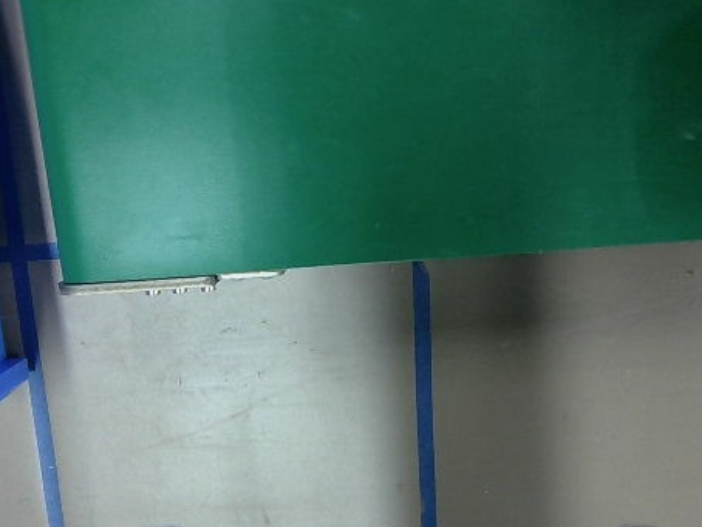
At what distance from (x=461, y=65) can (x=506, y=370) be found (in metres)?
0.19

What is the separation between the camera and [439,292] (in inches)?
17.05

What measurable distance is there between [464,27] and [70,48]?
0.614 ft

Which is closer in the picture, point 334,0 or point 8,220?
point 334,0

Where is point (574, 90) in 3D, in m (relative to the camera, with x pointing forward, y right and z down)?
(0.347, 0.107, -0.083)

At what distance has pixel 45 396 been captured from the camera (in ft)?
1.46

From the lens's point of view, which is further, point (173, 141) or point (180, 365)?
point (180, 365)

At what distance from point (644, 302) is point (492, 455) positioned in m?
0.13

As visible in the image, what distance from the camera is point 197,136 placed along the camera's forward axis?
0.35m

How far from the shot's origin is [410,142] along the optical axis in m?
0.35

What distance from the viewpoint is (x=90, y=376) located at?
17.44 inches

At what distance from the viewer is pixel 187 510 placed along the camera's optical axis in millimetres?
459

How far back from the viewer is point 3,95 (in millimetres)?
414

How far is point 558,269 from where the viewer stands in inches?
16.95

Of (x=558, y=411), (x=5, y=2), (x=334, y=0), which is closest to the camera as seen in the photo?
(x=334, y=0)

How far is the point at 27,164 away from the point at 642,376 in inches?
15.42

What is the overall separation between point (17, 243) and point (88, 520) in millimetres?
183

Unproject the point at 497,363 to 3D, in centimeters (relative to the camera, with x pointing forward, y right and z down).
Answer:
(44.1, 9.0, 6.2)

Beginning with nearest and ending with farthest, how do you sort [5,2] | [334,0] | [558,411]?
1. [334,0]
2. [5,2]
3. [558,411]

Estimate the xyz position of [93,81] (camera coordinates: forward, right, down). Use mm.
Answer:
(347, -123, -87)

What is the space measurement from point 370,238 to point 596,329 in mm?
169

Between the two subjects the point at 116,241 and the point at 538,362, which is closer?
the point at 116,241

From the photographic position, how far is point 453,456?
0.45 meters
